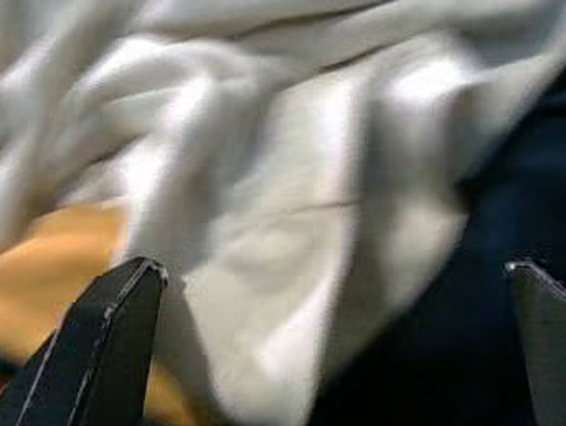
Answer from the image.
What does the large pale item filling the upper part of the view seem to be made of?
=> It seems to be made of soft, folded fabric.
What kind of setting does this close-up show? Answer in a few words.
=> A pile of loose, crumpled cloth
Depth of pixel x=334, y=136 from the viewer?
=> 4.8 inches
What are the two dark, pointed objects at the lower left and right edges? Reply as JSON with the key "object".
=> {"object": "gripper fingers"}
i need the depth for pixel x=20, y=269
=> 5.6 inches
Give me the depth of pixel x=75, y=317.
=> 3.4 inches
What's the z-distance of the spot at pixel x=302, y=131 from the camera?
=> 4.9 inches
